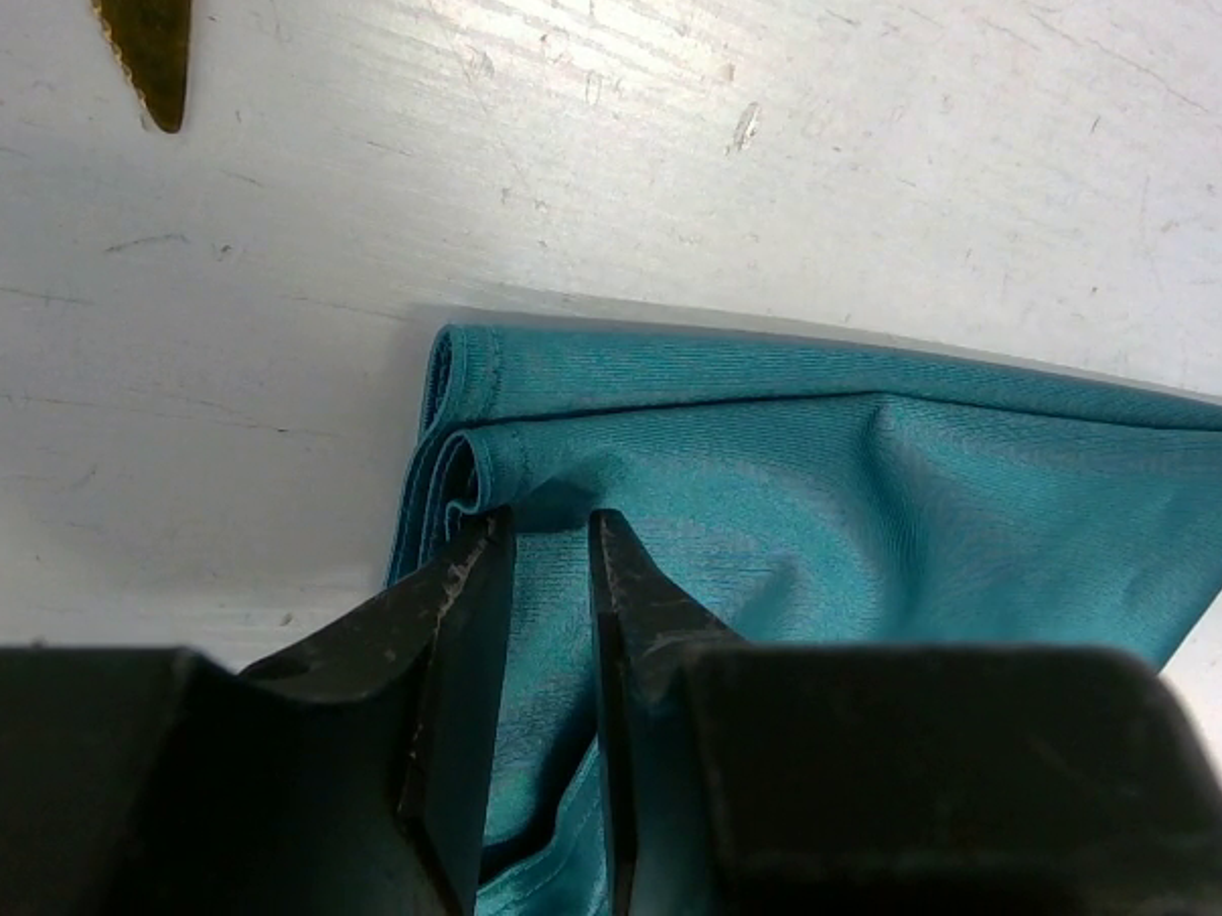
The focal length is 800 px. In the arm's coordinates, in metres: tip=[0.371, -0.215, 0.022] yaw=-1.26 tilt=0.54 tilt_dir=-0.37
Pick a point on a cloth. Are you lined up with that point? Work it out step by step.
Cloth: at (831, 491)
Spot straight below the gripper: (546, 523)
Gap right in the picture ≈ 0.064 m
Gap up in the picture ≈ -0.006 m (measured parallel to the ground, though from here the point appears above the landing spot)
Picture right, in the arm's axes = (cos(yaw), sin(yaw)) = (cos(-1.26), sin(-1.26)) = (0.306, -0.952)
Picture up, in the arm's axes = (-sin(yaw), cos(yaw)) = (0.952, 0.306)
Move = gap right · picture right + gap up · picture up = 0.064 · (0.306, -0.952) + (-0.006) · (0.952, 0.306) = (0.014, -0.063) m
Goal = tip + move = (0.371, -0.215) + (0.014, -0.063) = (0.385, -0.278) m
Length of the move = √(0.014² + (-0.063)²) = 0.065 m
Lined up (within 0.02 m)? 0.065 ≥ 0.02, so no
